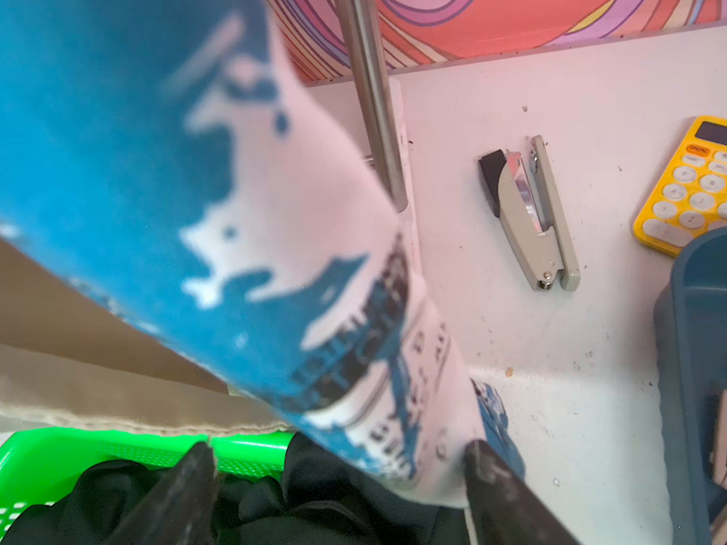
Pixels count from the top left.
Operator: how far away is the point at <82, 501> from the camera in this shot
(A) 29.0 cm
(B) 72.4 cm
(C) 18.3 cm
(D) 45.8 cm
Robot: (A)
Operator: how far away is the point at <460, 87> from the camera in this shot
(A) 72.8 cm
(B) 48.0 cm
Robot: (B)
Operator: how far away is the point at <57, 436> from the camera in this shot
(A) 11.6 cm
(B) 7.3 cm
(C) 18.3 cm
(D) 29.0 cm
Robot: (D)
Operator: how far away is the point at <436, 544> from the camera in this shot
(A) 9.9 cm
(B) 20.3 cm
Robot: (B)
Operator: how far away is the point at <499, 277> from the camera in this shot
(A) 9.0 cm
(B) 36.2 cm
(C) 4.5 cm
(D) 18.1 cm
Robot: (B)
Operator: how far away is the point at <146, 485> from the camera in this shot
(A) 21.6 cm
(B) 46.6 cm
(C) 14.7 cm
(D) 31.7 cm
Robot: (D)
Operator: What's the as-the-crow-flies distance from the point at <82, 501> to the point at <146, 485>?
(A) 1.2 cm
(B) 2.3 cm
(C) 4.7 cm
Robot: (C)
